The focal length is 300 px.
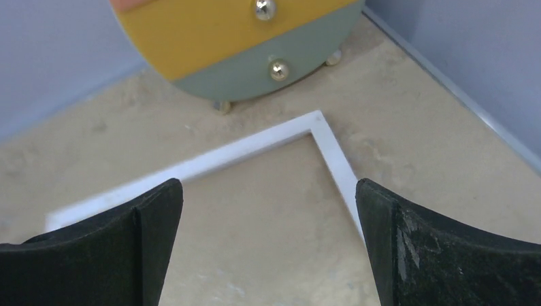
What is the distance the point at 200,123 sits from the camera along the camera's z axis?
14.48 inches

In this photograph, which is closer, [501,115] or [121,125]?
[501,115]

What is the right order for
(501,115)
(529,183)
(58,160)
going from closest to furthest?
(529,183) < (501,115) < (58,160)

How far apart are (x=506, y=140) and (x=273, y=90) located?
0.250 meters

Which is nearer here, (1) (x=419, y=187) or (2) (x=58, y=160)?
(1) (x=419, y=187)

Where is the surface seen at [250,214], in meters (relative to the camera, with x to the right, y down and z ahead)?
(-0.020, 0.063, 0.304)

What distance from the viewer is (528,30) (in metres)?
0.252

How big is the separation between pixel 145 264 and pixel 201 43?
0.712 ft

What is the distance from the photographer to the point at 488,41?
292mm

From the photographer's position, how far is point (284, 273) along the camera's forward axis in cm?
27.3

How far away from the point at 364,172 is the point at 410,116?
84 millimetres

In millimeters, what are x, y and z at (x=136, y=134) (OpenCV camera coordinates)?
(-172, -23, 379)

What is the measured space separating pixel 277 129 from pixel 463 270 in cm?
27.8

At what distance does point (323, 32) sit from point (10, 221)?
42.9 cm

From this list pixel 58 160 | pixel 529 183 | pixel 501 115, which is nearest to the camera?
pixel 529 183

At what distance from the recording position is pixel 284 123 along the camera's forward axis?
0.338 meters

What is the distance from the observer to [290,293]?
26.4 cm

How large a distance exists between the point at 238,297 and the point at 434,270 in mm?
230

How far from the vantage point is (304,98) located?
356mm

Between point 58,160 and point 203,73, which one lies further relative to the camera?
point 58,160

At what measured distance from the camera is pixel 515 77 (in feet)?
0.925

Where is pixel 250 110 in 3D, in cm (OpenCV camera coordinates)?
(-2.4, -5.2, 36.2)

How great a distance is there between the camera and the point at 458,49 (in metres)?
0.329
